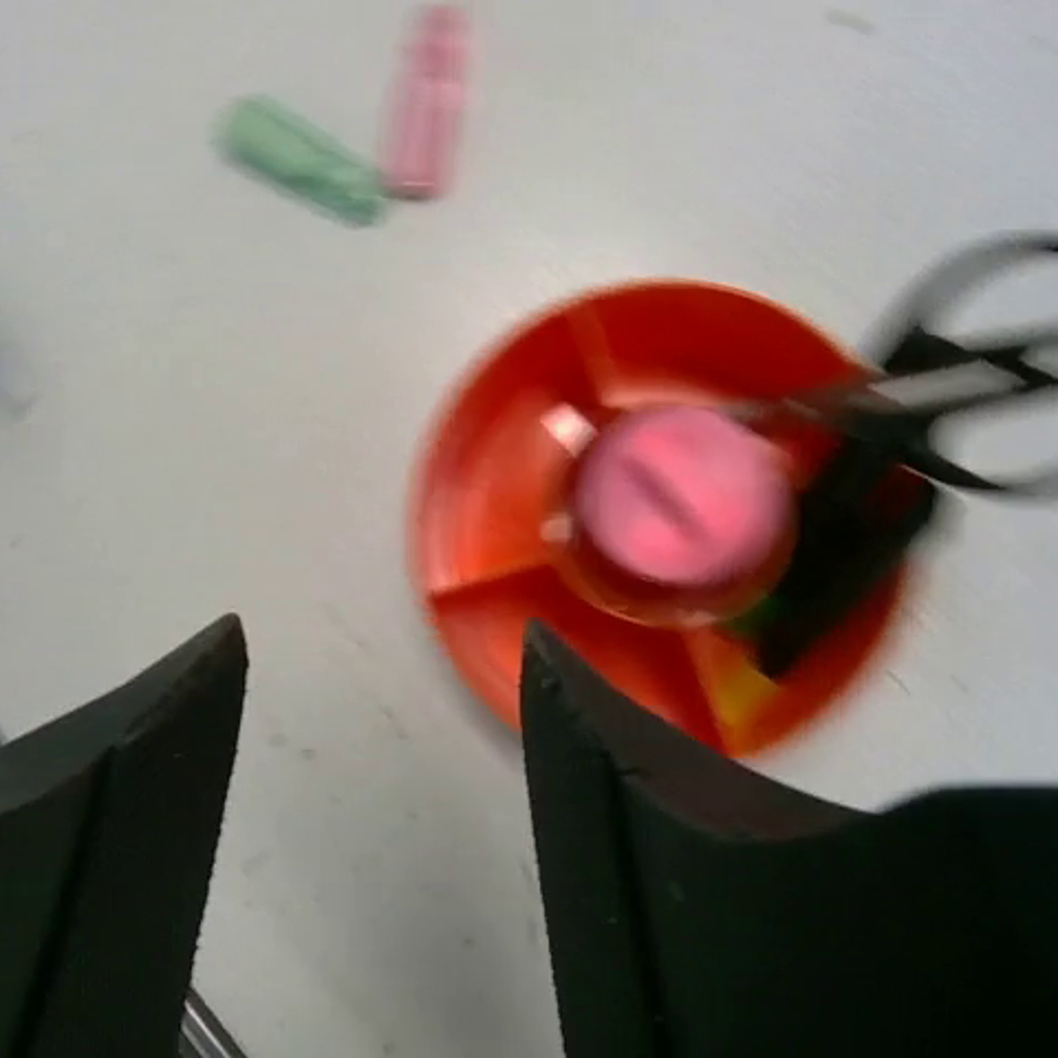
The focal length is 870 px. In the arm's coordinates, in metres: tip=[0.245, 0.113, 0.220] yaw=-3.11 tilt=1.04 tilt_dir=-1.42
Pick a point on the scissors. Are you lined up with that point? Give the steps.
Scissors: pixel (999, 386)
Where the gripper would land, going straight down: (482, 652)
Error right in the image ≈ 0.143 m
Error up in the image ≈ 0.070 m
Image right, in the arm's axes = (cos(yaw), sin(yaw)) = (cos(-3.11), sin(-3.11)) = (-1.000, -0.032)
Image up, in the arm's axes = (-sin(yaw), cos(yaw)) = (0.032, -1.000)
Move = error right * image right + error up * image up = 0.143 * (-1.000, -0.032) + 0.070 * (0.032, -1.000) = (-0.141, -0.075) m
New position = tip + move = (0.245, 0.113) + (-0.141, -0.075) = (0.104, 0.038) m
Distance to move = sqrt((-0.141)^2 + (-0.075)^2) = 0.160 m
Lined up (within 0.02 m)? 0.160 >= 0.02, so no
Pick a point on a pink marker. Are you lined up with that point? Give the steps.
Pink marker: pixel (428, 100)
Where the gripper would land, going straight down: (482, 652)
Error right in the image ≈ -0.032 m
Error up in the image ≈ 0.249 m
Image right, in the arm's axes = (cos(yaw), sin(yaw)) = (cos(-3.11), sin(-3.11)) = (-1.000, -0.032)
Image up, in the arm's axes = (-sin(yaw), cos(yaw)) = (0.032, -1.000)
Move = error right * image right + error up * image up = -0.032 * (-1.000, -0.032) + 0.249 * (0.032, -1.000) = (0.040, -0.248) m
New position = tip + move = (0.245, 0.113) + (0.040, -0.248) = (0.285, -0.135) m
Distance to move = sqrt(0.040^2 + (-0.248)^2) = 0.251 m
Lined up (within 0.02 m)? 0.251 >= 0.02, so no
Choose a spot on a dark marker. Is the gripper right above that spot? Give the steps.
Dark marker: pixel (838, 552)
Where the gripper would land, going straight down: (482, 652)
Error right in the image ≈ 0.106 m
Error up in the image ≈ 0.029 m
Image right, in the arm's axes = (cos(yaw), sin(yaw)) = (cos(-3.11), sin(-3.11)) = (-1.000, -0.032)
Image up, in the arm's axes = (-sin(yaw), cos(yaw)) = (0.032, -1.000)
Move = error right * image right + error up * image up = 0.106 * (-1.000, -0.032) + 0.029 * (0.032, -1.000) = (-0.105, -0.032) m
New position = tip + move = (0.245, 0.113) + (-0.105, -0.032) = (0.140, 0.081) m
Distance to move = sqrt((-0.105)^2 + (-0.032)^2) = 0.110 m
Lined up (within 0.02 m)? 0.110 >= 0.02, so no
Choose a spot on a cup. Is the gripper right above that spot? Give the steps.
Cup: pixel (470, 552)
Where the gripper would land, going straight down: (482, 652)
Error right in the image ≈ -0.005 m
Error up in the image ≈ 0.035 m
Image right, in the arm's axes = (cos(yaw), sin(yaw)) = (cos(-3.11), sin(-3.11)) = (-1.000, -0.032)
Image up, in the arm's axes = (-sin(yaw), cos(yaw)) = (0.032, -1.000)
Move = error right * image right + error up * image up = -0.005 * (-1.000, -0.032) + 0.035 * (0.032, -1.000) = (0.006, -0.035) m
New position = tip + move = (0.245, 0.113) + (0.006, -0.035) = (0.251, 0.078) m
Distance to move = sqrt(0.006^2 + (-0.035)^2) = 0.036 m
Lined up (within 0.02 m)? 0.036 >= 0.02, so no
